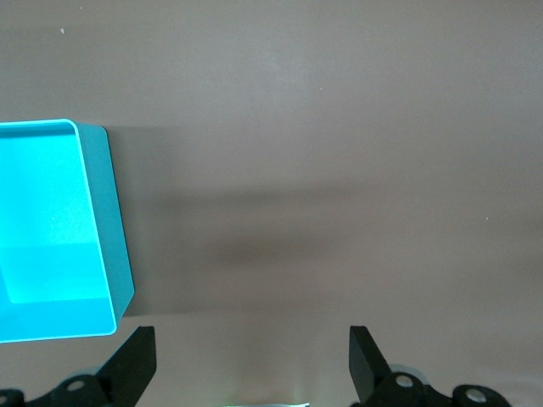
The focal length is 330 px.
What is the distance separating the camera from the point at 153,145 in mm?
532

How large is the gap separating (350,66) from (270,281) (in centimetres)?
38.7

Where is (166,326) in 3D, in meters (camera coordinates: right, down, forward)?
(-0.203, 0.227, 0.619)

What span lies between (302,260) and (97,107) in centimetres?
42.4

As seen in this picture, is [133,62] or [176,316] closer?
[133,62]

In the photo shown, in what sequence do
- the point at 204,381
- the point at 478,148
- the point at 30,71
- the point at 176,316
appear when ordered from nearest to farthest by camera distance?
the point at 30,71, the point at 478,148, the point at 176,316, the point at 204,381

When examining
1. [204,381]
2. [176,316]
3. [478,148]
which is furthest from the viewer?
[204,381]

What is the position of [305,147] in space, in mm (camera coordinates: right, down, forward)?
(52, -97, 541)

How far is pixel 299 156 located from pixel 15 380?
2.280 feet

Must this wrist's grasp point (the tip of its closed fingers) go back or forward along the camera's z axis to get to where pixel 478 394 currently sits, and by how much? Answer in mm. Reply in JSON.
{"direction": "back", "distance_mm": 71}

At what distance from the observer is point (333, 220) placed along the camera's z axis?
57.4 cm

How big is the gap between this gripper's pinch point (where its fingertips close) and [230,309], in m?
0.472

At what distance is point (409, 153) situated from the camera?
1.798 feet

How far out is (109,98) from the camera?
1.680ft

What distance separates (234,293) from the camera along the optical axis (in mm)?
605

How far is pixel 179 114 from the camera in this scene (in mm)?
522

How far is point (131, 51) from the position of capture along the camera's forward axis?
0.495m

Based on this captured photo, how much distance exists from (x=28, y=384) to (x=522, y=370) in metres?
0.991

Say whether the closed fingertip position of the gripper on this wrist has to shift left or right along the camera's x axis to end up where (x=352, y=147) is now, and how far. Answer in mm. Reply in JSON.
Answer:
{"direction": "right", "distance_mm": 140}

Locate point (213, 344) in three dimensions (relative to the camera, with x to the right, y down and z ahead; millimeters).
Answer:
(-117, 266, 632)

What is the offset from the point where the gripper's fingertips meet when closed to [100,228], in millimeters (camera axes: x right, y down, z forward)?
(-238, -32, 303)

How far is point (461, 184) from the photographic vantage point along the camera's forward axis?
0.565 metres

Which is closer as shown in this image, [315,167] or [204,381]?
[315,167]

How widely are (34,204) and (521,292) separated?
2.938ft

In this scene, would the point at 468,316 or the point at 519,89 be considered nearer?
the point at 519,89

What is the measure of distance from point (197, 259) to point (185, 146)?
20.0 centimetres

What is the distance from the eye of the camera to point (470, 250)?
1.960 feet
